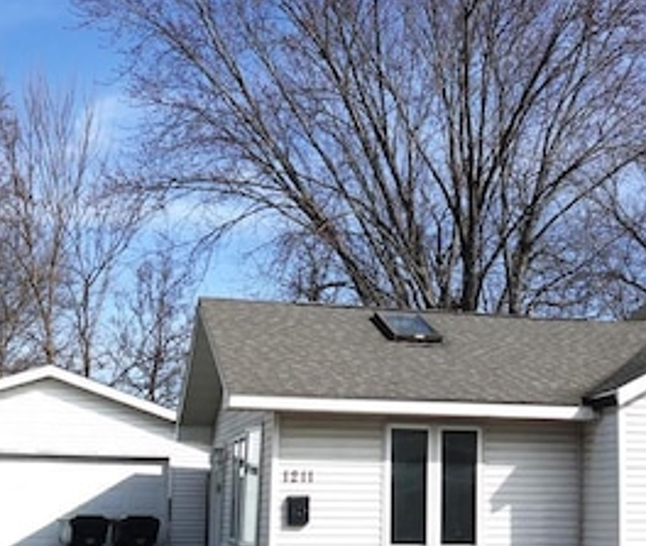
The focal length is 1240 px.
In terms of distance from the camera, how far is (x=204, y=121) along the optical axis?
29.5m

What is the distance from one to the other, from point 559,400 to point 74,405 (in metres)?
10.4

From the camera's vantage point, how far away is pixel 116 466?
883 inches

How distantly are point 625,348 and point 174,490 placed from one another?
29.6 feet

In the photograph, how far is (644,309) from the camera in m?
21.1

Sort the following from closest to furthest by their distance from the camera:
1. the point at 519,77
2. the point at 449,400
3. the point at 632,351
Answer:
the point at 449,400 < the point at 632,351 < the point at 519,77

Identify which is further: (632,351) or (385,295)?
(385,295)

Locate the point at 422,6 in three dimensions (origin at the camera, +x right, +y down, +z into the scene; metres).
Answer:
(2.33, -6.16, 29.19)

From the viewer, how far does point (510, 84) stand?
29200 mm

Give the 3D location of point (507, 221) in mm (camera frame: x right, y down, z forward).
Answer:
(4455, -1250, 29820)

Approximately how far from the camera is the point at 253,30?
97.5 feet

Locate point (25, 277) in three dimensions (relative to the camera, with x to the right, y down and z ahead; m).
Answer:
(-8.11, 0.19, 35.76)

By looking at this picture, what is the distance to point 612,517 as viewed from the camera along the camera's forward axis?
45.4 feet

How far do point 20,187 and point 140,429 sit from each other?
557 inches

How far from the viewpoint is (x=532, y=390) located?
49.2 feet

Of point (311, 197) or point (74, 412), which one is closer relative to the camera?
point (74, 412)

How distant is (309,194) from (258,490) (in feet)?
49.1

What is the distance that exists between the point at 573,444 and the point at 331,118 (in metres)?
16.0

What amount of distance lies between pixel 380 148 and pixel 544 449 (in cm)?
1577

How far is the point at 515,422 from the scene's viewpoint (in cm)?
1490

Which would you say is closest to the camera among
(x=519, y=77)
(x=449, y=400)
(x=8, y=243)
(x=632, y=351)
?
(x=449, y=400)

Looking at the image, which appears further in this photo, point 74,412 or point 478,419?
point 74,412

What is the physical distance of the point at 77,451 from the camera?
22080mm
